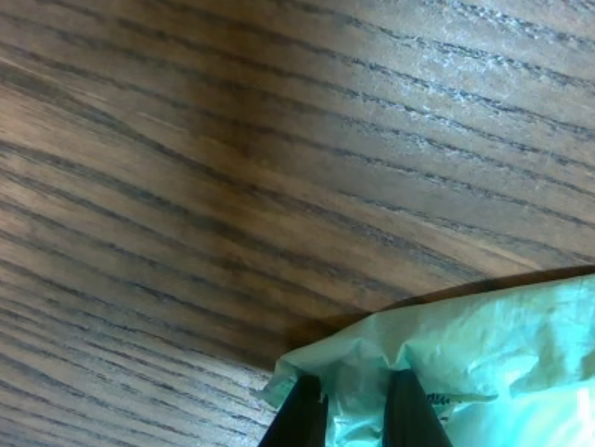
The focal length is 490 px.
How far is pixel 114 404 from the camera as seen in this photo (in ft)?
0.339

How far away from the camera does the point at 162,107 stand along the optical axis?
0.290ft

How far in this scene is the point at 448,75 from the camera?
87 mm

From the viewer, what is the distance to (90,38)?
86 millimetres

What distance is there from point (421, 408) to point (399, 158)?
4.5 cm

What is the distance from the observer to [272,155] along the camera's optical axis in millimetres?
90

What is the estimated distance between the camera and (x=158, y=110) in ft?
0.291

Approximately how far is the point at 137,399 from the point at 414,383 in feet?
0.188

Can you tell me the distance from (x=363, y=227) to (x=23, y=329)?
7.0 centimetres

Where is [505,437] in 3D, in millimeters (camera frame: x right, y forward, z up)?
(46, 103, -47)

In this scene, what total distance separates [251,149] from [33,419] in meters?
0.073

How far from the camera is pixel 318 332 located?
0.325 ft

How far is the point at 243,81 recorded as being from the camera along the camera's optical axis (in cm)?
8.7

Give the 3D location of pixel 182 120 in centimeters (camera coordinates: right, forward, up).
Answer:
(-2.1, 8.9, 1.8)

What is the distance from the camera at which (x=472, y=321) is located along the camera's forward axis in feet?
0.317

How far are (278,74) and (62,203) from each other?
0.046 m

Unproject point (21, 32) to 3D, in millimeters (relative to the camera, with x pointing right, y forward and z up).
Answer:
(-47, 86, 32)
